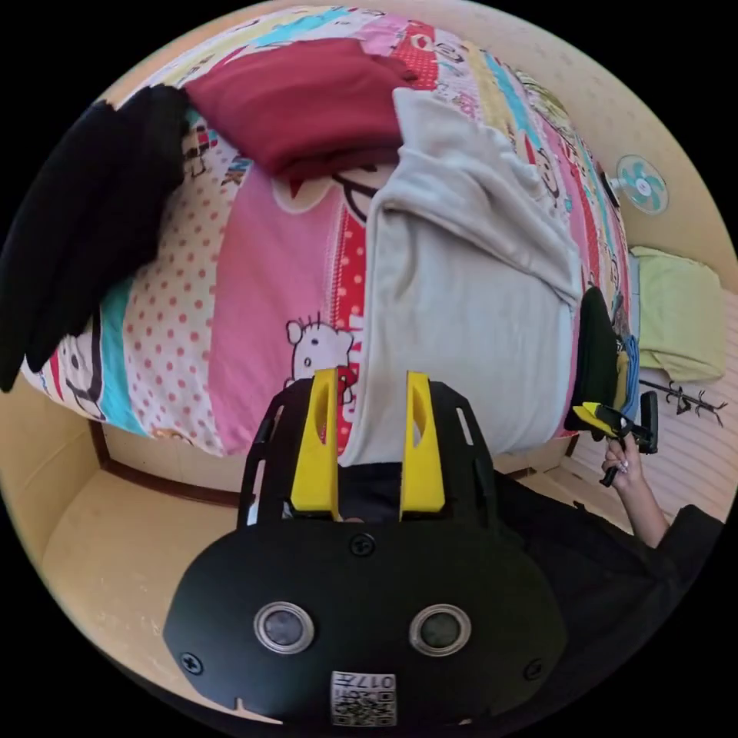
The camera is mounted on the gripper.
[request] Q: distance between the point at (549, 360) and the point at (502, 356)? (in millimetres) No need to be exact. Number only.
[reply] 163
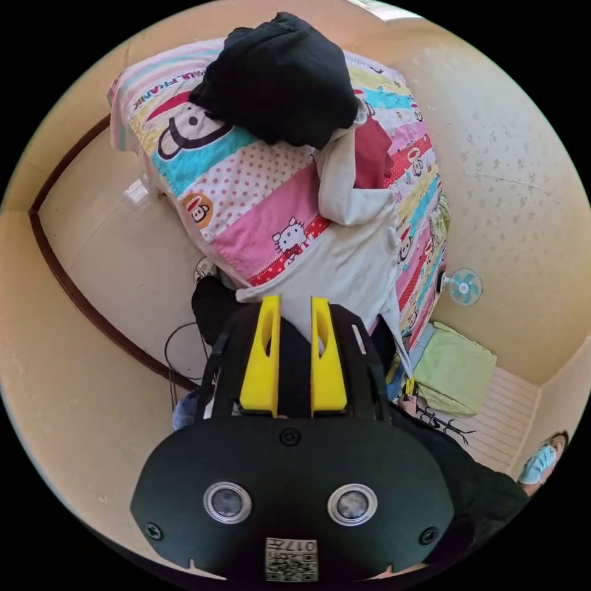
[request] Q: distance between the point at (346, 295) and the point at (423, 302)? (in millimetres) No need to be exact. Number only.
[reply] 1160
